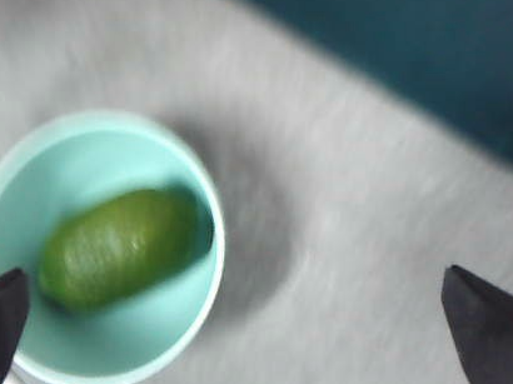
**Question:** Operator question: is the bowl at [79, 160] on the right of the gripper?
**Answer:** Nope.

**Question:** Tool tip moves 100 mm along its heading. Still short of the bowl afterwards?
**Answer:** Yep.

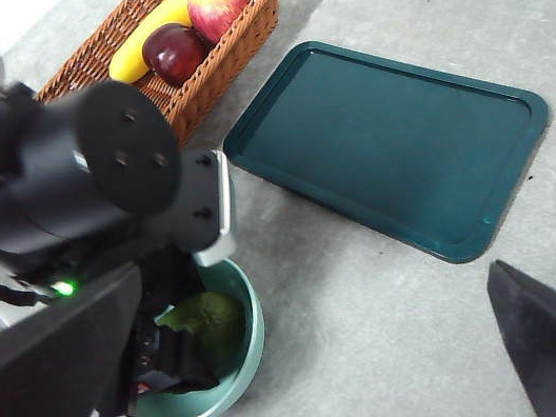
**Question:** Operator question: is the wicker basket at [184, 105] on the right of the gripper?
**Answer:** Nope.

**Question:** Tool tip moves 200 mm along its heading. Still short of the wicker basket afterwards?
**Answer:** Yep.

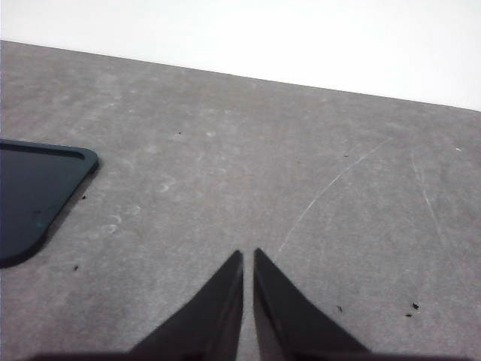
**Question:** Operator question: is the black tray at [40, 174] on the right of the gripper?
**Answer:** Nope.

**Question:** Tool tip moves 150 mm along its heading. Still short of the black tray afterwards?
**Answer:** Yep.

